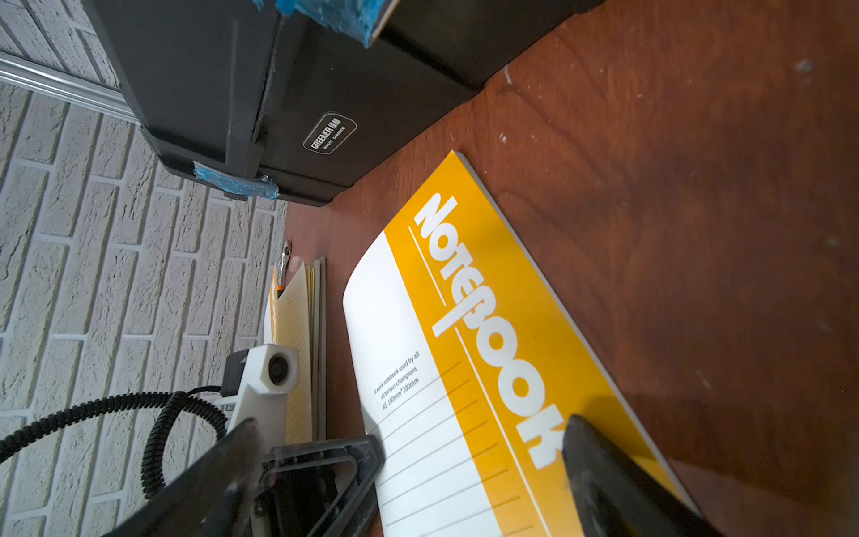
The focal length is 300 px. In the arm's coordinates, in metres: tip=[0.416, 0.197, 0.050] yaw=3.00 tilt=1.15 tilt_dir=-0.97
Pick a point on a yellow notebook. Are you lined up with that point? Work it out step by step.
Yellow notebook: pixel (478, 368)
Going straight down, the gripper lands at: (506, 421)
Gap right in the image ≈ -0.014 m
Gap up in the image ≈ 0.017 m
Image right, in the arm's axes = (cos(yaw), sin(yaw)) = (cos(3.00), sin(3.00)) = (-0.990, 0.141)
Image up, in the arm's axes = (-sin(yaw), cos(yaw)) = (-0.141, -0.990)
Move = gap right × image right + gap up × image up = -0.014 × (-0.990, 0.141) + 0.017 × (-0.141, -0.990) = (0.011, -0.019) m
Target = tip + move = (0.416, 0.197) + (0.011, -0.019) = (0.427, 0.178) m
Distance to move = √(0.011² + (-0.019)²) = 0.022 m
Lined up (within 0.02 m)? 0.022 ≥ 0.02, so no
